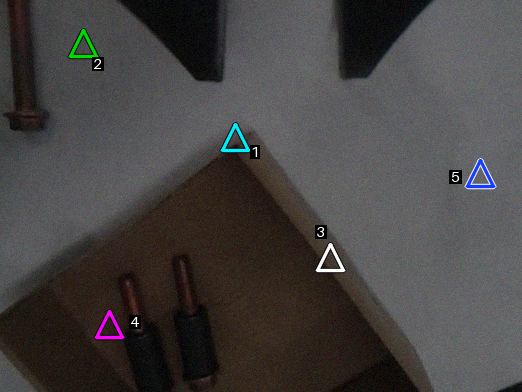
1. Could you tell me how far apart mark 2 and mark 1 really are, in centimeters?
About 8.8 cm.
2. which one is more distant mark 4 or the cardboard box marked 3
Mark 4.
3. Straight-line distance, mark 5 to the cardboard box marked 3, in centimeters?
About 9.9 cm.
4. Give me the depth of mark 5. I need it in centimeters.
About 27.5 cm.
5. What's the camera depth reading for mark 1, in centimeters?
About 28.2 cm.
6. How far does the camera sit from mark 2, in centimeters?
About 28.0 cm.
